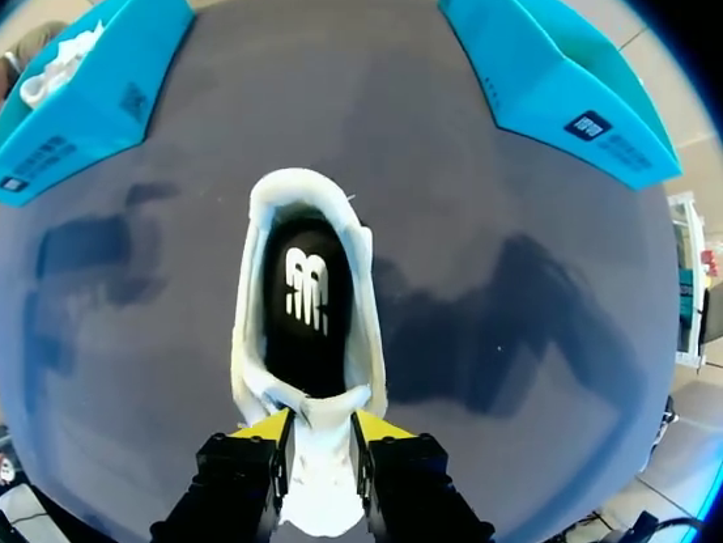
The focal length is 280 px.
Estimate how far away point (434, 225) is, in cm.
22.4
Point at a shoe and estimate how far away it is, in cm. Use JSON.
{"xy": [306, 334], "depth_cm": 19.0}
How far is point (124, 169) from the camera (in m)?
0.23
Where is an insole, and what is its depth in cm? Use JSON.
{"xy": [309, 289], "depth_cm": 18.8}
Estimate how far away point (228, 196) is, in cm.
22.9
